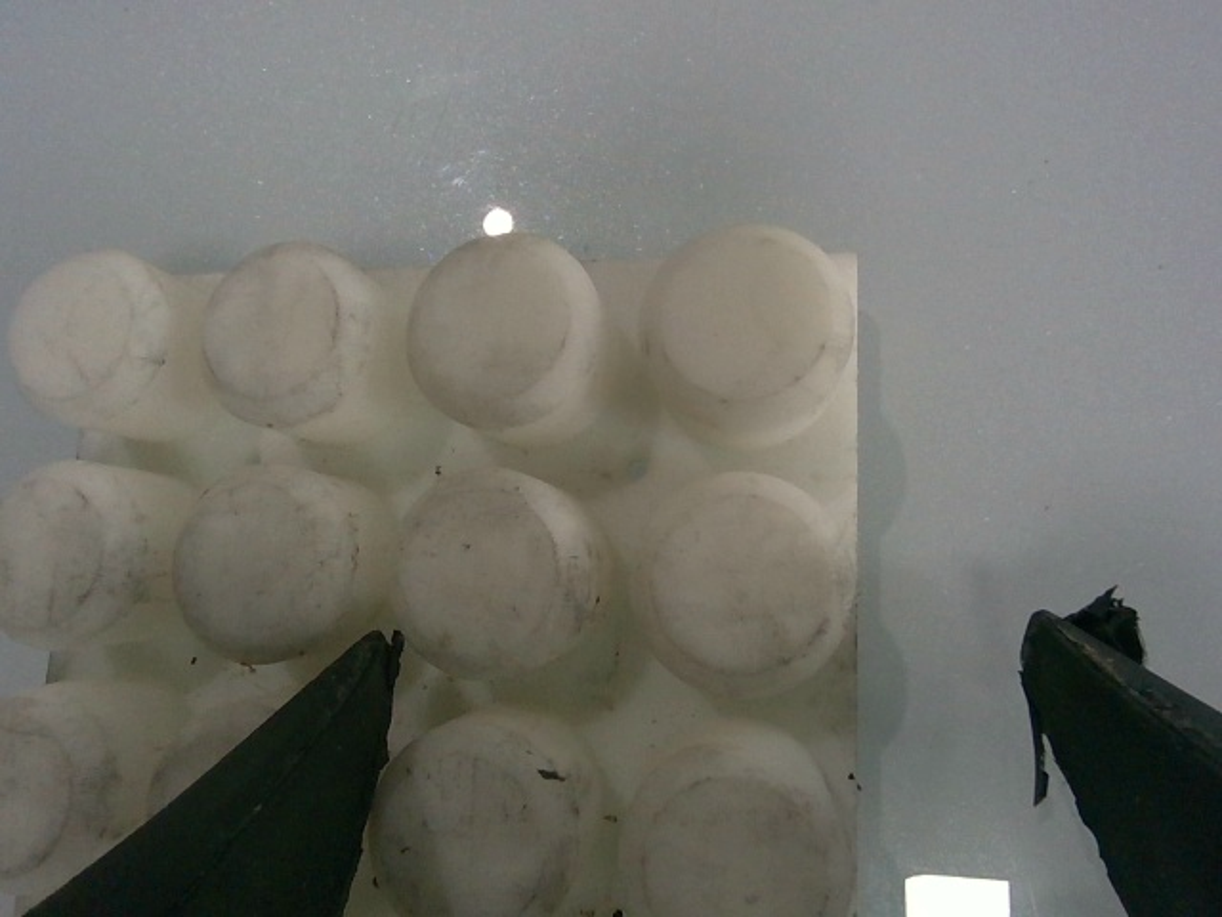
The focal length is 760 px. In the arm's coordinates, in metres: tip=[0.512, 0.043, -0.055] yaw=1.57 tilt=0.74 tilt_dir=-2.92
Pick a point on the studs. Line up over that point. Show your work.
Studs: pixel (501, 566)
Spot straight below the gripper: (671, 638)
Offset right in the picture ≈ -0.020 m
Offset up in the picture ≈ 0.008 m
Picture right, in the arm's axes = (cos(yaw), sin(yaw)) = (cos(1.57), sin(1.57)) = (0.001, 1.000)
Picture up, in the arm's axes = (-sin(yaw), cos(yaw)) = (-1.000, 0.001)
Move = offset right * picture right + offset up * picture up = -0.020 * (0.001, 1.000) + 0.008 * (-1.000, 0.001) = (-0.008, -0.020) m
Goal = tip + move = (0.512, 0.043) + (-0.008, -0.020) = (0.504, 0.023) m
Distance to move = sqrt((-0.008)^2 + (-0.020)^2) = 0.022 m
Lined up before the move (within 0.02 m)? 0.022 >= 0.02, so no
